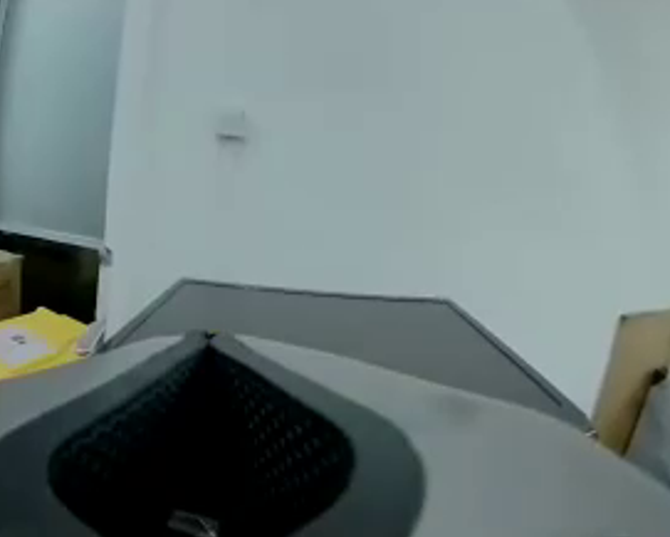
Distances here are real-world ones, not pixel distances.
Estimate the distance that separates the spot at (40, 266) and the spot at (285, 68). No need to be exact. 53 inches
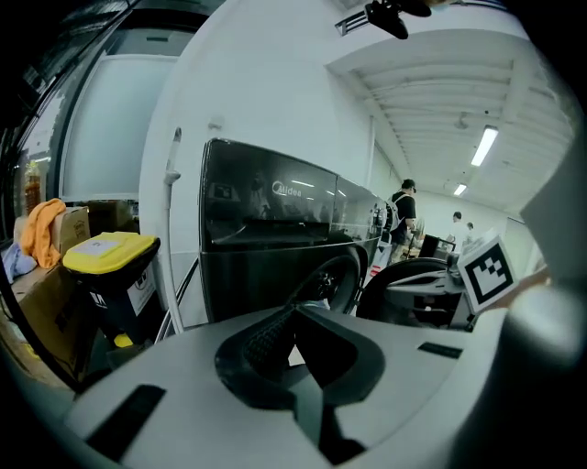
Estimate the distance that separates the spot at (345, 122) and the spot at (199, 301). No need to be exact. 84 inches
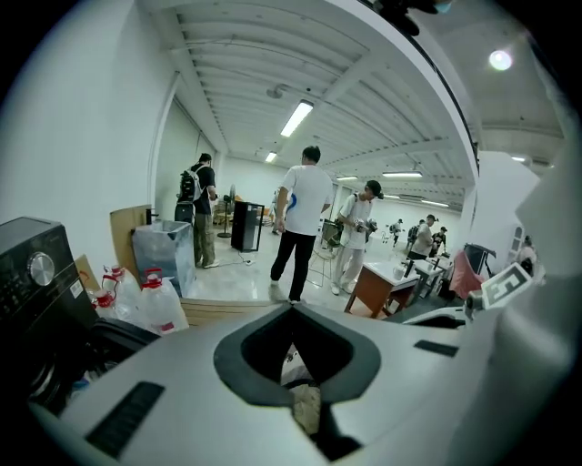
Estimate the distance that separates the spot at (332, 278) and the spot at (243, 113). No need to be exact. 148 inches
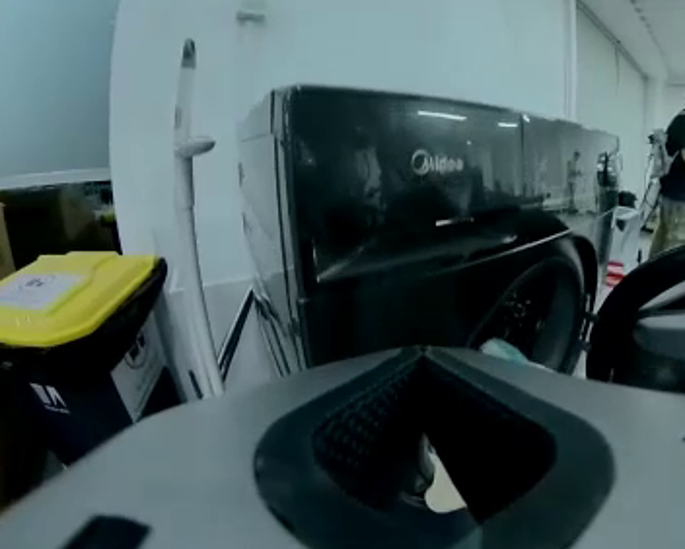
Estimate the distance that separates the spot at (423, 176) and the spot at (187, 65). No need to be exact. 14 inches
